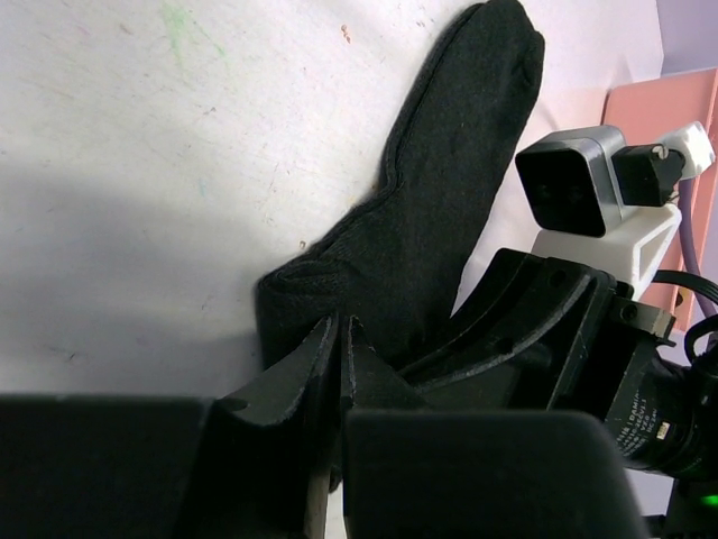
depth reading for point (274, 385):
85mm
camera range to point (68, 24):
93mm
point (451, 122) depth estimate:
202mm
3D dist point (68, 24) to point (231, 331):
87mm
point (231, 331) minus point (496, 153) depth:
-99mm
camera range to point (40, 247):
95mm
